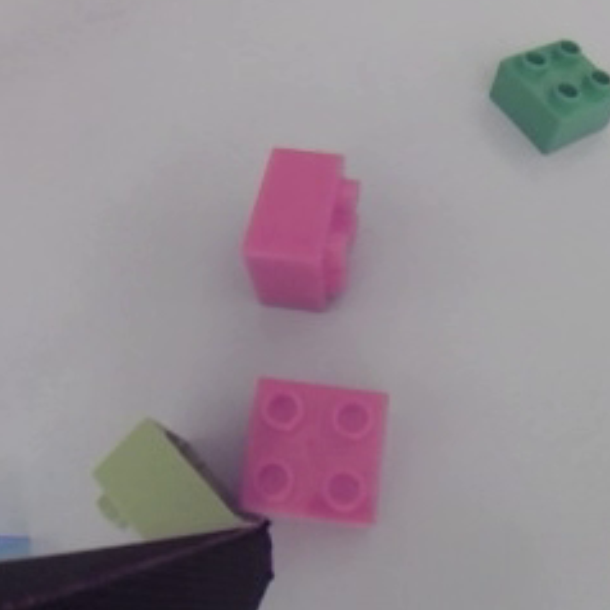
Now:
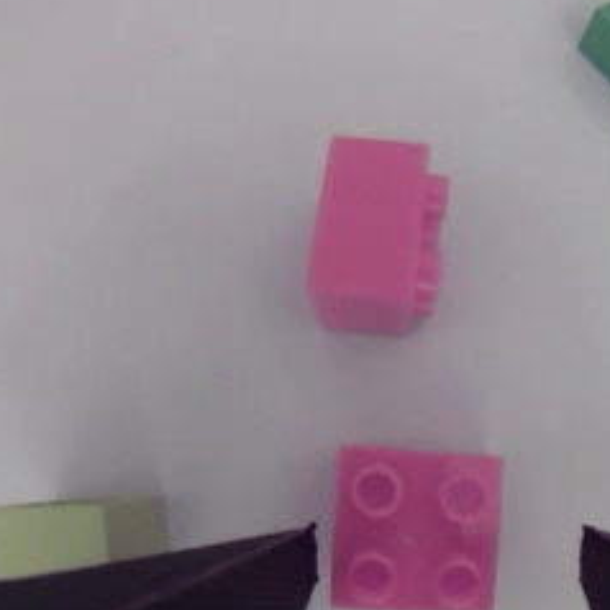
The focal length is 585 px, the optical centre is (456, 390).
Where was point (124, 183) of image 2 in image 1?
[115, 188]
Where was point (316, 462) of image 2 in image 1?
[245, 409]
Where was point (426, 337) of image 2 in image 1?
[342, 314]
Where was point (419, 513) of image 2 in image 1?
[317, 435]
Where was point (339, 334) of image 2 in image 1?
[273, 309]
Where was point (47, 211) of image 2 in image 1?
[51, 206]
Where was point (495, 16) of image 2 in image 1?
[423, 71]
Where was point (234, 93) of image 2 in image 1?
[208, 125]
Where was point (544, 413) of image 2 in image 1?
[437, 380]
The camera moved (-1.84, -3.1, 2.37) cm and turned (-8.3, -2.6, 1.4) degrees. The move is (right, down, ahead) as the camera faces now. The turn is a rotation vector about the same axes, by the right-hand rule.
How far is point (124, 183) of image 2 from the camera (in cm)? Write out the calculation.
Match in image 1: (115, 188)
Lens distortion: too large to triangulate
Estimated depth: about 12.6 cm
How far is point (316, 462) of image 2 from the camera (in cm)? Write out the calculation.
Match in image 1: (245, 409)
Lens distortion: too large to triangulate
Estimated depth: about 12.5 cm
